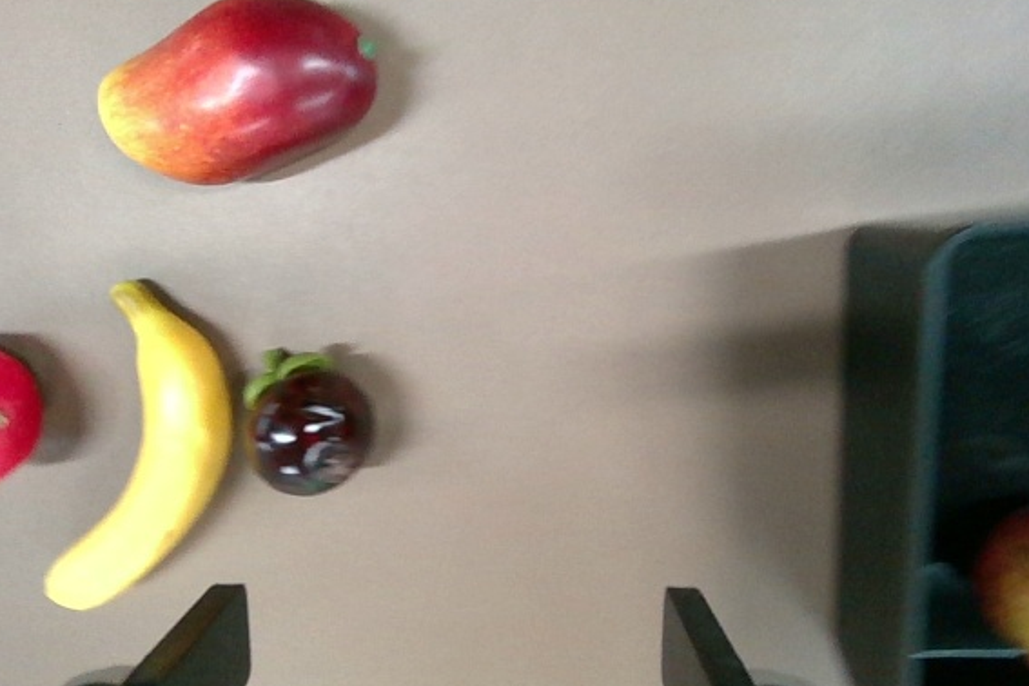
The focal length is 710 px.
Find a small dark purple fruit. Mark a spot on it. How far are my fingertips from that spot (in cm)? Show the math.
Where the fingertips would meet: pixel (455, 623), depth ≈ 16.4 cm
Small dark purple fruit: pixel (307, 431), depth ≈ 31.5 cm
Ahead = object depth − fingertip depth = 31.5 − 16.4 = 15.1 cm
Right of the fingertips ≈ -7.5 cm
Down from the fingertips ≈ -3.0 cm
Distance = √(ahead² + right² + down²) = √(15.1² + (-7.5)² + (-3.0)²) = 17.1 cm
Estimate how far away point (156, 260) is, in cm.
35.4
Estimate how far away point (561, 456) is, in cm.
35.6
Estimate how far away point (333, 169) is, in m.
0.329
